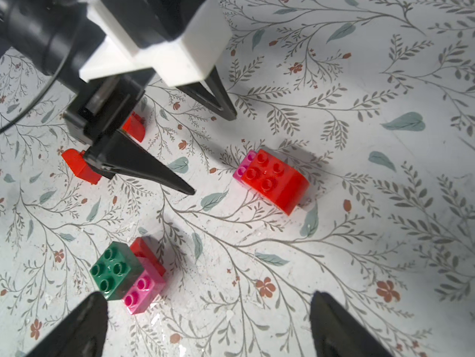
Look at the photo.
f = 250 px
Input: Moving 80 mm along the pointing direction, do the gripper's fingertips undershoot the pink brick at x=249, y=159? Yes or no?
Output: yes
Input: quick one: does the pink brick at x=249, y=159 move right or left to get to the dark green brick at x=116, y=270?
Output: left
Input: Toward the dark green brick at x=116, y=270, does the pink brick at x=249, y=159 need to move up or down in the image?
Output: down
